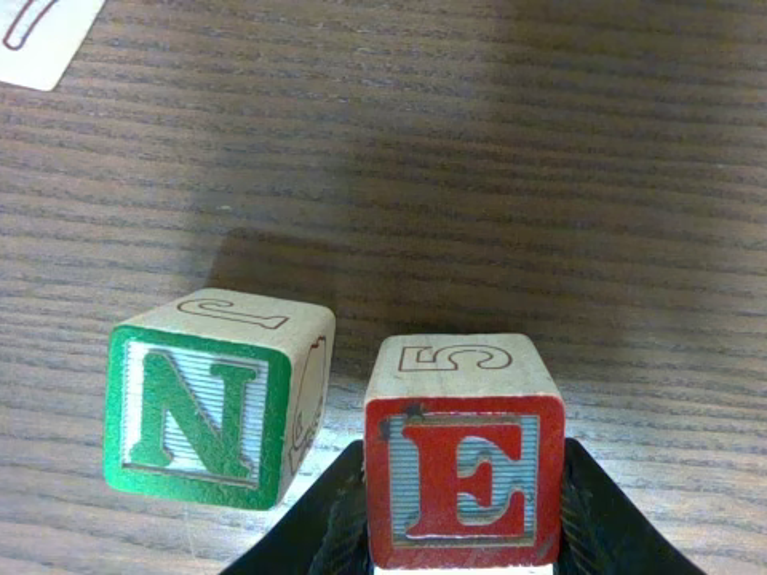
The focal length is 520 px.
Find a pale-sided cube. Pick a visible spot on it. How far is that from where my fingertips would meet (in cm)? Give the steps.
Where the fingertips would meet: pixel (449, 471), depth: about 9.5 cm
Pale-sided cube: pixel (462, 396), depth: about 7.7 cm
Forward = object depth - fingertip depth = 7.7 - 9.5 = -1.8 cm
Right of the fingertips: about 0.2 cm
Down from the fingertips: about -1.8 cm
Straight-line distance = sqrt(forward^2 + right^2 + down^2) = sqrt((-1.8)^2 + 0.2^2 + (-1.8)^2) = 2.6 cm
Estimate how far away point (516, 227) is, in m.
0.107
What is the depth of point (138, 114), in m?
0.103
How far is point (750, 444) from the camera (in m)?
0.116
